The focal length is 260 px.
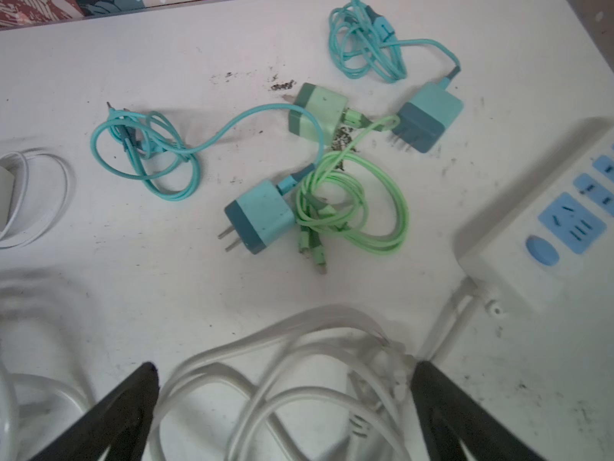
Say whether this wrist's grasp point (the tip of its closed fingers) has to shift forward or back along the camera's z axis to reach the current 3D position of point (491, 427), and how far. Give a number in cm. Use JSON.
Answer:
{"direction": "back", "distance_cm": 2.5}

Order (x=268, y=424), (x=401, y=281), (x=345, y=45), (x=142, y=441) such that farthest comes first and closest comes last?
(x=345, y=45) > (x=401, y=281) > (x=268, y=424) > (x=142, y=441)

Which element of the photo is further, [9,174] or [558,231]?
[9,174]

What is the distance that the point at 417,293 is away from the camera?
21.2 cm

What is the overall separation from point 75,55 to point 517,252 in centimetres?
48.5

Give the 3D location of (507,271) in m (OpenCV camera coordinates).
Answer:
(0.138, 0.027, 0.191)

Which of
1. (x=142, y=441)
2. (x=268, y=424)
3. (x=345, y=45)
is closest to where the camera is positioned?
(x=142, y=441)

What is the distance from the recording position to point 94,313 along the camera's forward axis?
0.654 ft

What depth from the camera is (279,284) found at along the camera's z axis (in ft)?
0.69

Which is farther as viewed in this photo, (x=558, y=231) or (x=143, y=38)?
(x=143, y=38)

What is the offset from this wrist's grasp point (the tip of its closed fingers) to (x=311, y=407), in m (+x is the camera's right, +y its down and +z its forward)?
(0.011, 0.068, 0.091)

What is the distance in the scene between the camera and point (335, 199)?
236 mm

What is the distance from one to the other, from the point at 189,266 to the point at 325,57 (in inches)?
9.90

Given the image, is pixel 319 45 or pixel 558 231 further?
pixel 319 45

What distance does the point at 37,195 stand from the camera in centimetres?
23.0

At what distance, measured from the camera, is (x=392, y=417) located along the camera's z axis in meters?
0.17

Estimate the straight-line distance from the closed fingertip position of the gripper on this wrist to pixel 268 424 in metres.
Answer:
0.12

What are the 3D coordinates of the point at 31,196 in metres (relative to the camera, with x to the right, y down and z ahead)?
(-0.268, -0.031, 0.230)

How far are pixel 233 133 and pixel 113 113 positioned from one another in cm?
10.6

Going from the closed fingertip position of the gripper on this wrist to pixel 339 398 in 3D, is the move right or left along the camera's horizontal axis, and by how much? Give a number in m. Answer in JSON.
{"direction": "right", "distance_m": 0.028}

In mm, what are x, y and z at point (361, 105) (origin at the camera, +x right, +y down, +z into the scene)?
(54, -119, 267)

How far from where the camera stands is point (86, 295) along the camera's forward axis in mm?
203

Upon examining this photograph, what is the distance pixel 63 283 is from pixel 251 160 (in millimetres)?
192

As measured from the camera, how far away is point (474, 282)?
0.709 feet

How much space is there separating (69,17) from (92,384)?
17.72 inches

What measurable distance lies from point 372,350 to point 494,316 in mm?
94

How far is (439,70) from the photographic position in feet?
0.93
